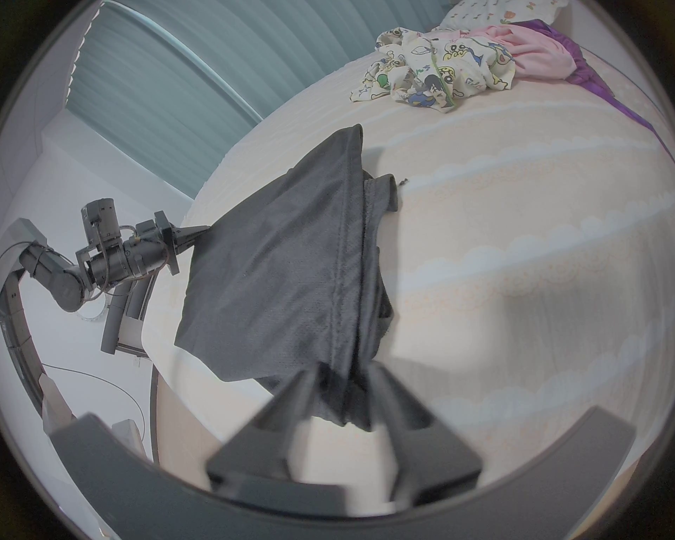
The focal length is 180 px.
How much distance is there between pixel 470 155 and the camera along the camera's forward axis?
11.2cm

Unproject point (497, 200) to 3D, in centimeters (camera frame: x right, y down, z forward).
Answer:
(10.5, -4.6, 9.2)

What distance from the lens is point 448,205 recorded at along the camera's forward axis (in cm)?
11.0

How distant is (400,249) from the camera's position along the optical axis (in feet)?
0.39

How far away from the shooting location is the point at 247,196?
32.7cm

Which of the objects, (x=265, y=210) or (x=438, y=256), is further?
(x=265, y=210)

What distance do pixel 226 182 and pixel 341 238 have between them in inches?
24.14

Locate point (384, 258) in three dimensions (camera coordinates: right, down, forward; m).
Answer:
(0.032, -0.008, 0.122)

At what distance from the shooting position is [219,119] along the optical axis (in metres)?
1.13

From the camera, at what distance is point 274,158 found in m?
0.34

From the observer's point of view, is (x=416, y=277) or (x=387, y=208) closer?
(x=416, y=277)

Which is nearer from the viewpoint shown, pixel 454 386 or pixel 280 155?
pixel 454 386

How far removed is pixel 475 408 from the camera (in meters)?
0.06

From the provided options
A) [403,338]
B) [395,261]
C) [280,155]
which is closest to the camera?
[403,338]

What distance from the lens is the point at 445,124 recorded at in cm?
13.8

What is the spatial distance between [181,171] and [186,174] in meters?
0.07

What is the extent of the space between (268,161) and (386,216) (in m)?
0.36

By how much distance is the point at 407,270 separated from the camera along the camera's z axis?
0.359 feet

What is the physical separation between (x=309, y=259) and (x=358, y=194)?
73 mm

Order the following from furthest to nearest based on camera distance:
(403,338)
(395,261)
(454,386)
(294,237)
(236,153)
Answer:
(236,153)
(294,237)
(395,261)
(403,338)
(454,386)

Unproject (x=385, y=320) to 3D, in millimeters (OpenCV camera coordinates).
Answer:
(28, 29, 103)

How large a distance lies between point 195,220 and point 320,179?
2.226 feet

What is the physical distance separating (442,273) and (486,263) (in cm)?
2.6
